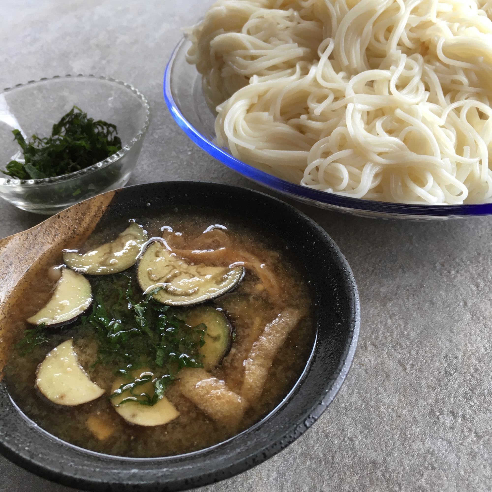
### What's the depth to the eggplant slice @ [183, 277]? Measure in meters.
0.288 m.

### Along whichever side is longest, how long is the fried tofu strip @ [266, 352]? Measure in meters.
0.041 m.

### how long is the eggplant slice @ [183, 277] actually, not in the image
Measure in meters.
0.043 m.

